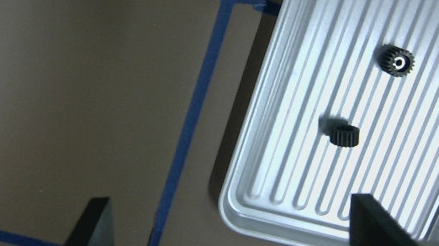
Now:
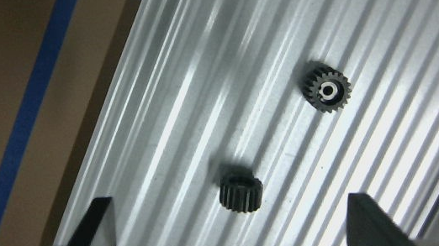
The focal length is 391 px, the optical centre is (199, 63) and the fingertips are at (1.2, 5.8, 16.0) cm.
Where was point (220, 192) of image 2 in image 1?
[331, 136]
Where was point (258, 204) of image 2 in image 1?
[358, 141]
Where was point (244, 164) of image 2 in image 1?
[343, 117]
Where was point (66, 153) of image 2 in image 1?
[225, 122]
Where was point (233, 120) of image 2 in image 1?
[335, 89]
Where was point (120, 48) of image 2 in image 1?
[259, 48]
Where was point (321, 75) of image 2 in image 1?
[394, 53]
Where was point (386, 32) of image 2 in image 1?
[433, 20]
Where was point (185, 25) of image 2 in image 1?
[301, 29]
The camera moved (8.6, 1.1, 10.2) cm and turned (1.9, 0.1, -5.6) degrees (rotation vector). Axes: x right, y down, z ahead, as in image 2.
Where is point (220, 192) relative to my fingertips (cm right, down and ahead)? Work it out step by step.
Same point in image 1: (331, 136)
Lens distortion: small
Corrected for the turn = (331, 136) rotated by (-1.9, -0.1, 5.6) degrees = (323, 162)
Parallax in x = 323 - 220 = 103 px
Pixels from centre = 323 - 199 = 124 px
Depth = (focal length × move right - pixels from centre × move ahead) / parallax = (391 × 8.6 - 124 × 10.2) / 103 = (3362.6 - 1264.8) / 103 = 2097.8 / 103 = 20.4 cm
Right of the camera = (x - centre x) × depth / focal length = (220 - 199) × 20.4 / 391 = 1.1 cm
Down from the camera = (y - centre y) × depth / focal length = (192 - 63) × 20.4 / 391 = 6.7 cm
From the fingertips = (right, down, depth) - fingertips = (1.1, 6.7, 20.4) - (1.2, 5.8, 16.0) = (-0.1, 0.9, 4.4) cm
If I closed now, would that point be between the fingertips? no
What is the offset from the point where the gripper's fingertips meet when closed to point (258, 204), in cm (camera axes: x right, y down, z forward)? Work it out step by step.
Same point in image 1: (358, 141)
Lens distortion: small
Corrected for the turn = (358, 141) rotated by (-1.9, -0.1, 5.6) degrees = (349, 170)
Parallax in x = 349 - 258 = 91 px
Pixels from centre = 349 - 199 = 150 px
Depth = (focal length × move right - pixels from centre × move ahead) / parallax = (391 × 8.6 - 150 × 10.2) / 91 = (3362.6 - 1530) / 91 = 1832.6 / 91 = 20.1 cm
Right of the camera = (x - centre x) × depth / focal length = (258 - 199) × 20.1 / 391 = 3.0 cm
Down from the camera = (y - centre y) × depth / focal length = (204 - 63) × 20.1 / 391 = 7.2 cm
From the fingertips = (right, down, depth) - fingertips = (3.0, 7.2, 20.1) - (1.2, 5.8, 16.0) = (1.8, 1.4, 4.1) cm
If I closed now, would that point be between the fingertips? no
